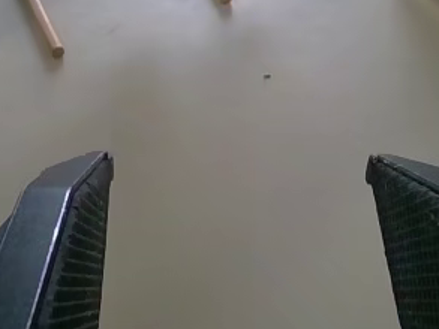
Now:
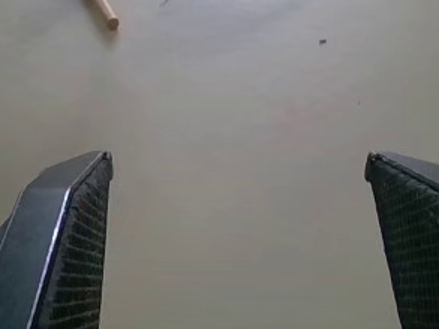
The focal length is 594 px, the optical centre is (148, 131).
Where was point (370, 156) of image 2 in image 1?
on the gripper
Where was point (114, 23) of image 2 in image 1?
[59, 51]
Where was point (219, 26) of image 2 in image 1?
[165, 58]
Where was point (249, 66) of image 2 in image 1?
[192, 100]
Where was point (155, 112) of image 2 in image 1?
[95, 146]
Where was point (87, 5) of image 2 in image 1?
[33, 30]
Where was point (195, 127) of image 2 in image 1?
[135, 163]
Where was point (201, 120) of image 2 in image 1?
[141, 155]
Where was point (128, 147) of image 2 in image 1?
hidden
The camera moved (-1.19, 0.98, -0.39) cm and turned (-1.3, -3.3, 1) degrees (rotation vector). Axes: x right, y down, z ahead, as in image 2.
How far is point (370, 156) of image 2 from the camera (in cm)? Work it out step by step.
In image 1: it moves with the camera, so can't triangulate
Estimated depth ~ 10.5 cm
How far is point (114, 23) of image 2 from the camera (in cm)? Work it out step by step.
In image 1: (59, 51)
Lens distortion: small
Corrected for the turn = (59, 51) rotated by (1.3, 3.3, -1) degrees = (92, 39)
Disparity in x = 92 - 114 = -22 px
Pixels from centre = 92 - 148 = -56 px
Depth = (focal length * move right - pixels from centre * move ahead) / disparity = (594 * (-1.19) - (-56) * (-0.39)) / (-22) = (-706.86 - 21.84) / (-22) = -728.7 / (-22) = 33.1 cm
